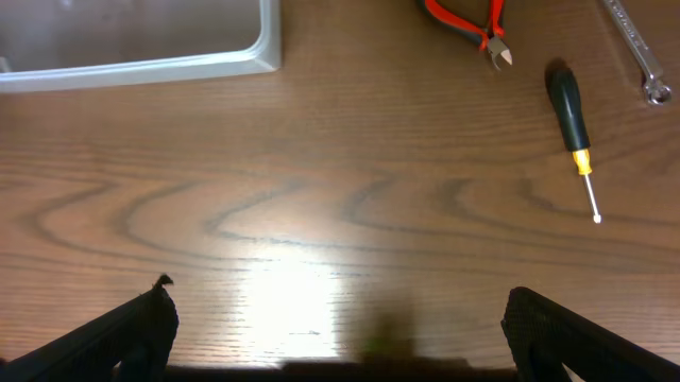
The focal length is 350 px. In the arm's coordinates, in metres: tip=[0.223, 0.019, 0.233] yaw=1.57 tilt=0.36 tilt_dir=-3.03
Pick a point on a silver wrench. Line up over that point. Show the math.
Silver wrench: pixel (657, 90)
Spot straight below the gripper: (347, 206)
Offset right in the image ≈ 0.280 m
Offset up in the image ≈ 0.111 m
Image right, in the arm's axes = (cos(yaw), sin(yaw)) = (cos(1.57), sin(1.57)) = (0.001, 1.000)
Image up, in the arm's axes = (-sin(yaw), cos(yaw)) = (-1.000, 0.001)
Move = offset right · image right + offset up · image up = 0.280 · (0.001, 1.000) + 0.111 · (-1.000, 0.001) = (-0.111, 0.280) m
Target = tip + move = (0.223, 0.019) + (-0.111, 0.280) = (0.112, 0.299) m
Length of the move = √((-0.111)² + 0.280²) = 0.301 m
Lined up already (within 0.02 m)? 0.301 ≥ 0.02, so no
